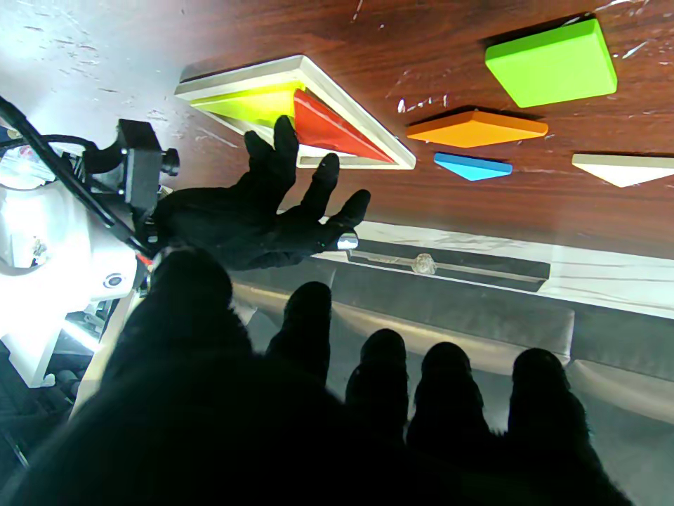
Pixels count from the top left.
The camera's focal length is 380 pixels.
Camera-to-spot at pixel (404, 267) range?
=> ~0.701 meters
Compared with the spot at pixel (84, 81), is the spot at pixel (263, 73) farther from the camera?
=> No
So how far is the spot at pixel (404, 267) from the spot at pixel (285, 259)?
=> ~0.428 meters
What depth does the camera see the spot at pixel (285, 259) at?
=> ~0.308 meters
The spot at pixel (220, 110) and the spot at pixel (457, 72): which is further from the camera?
=> The spot at pixel (220, 110)
Tell me the distance between the camera and the spot at pixel (120, 182).
=> ~0.230 meters
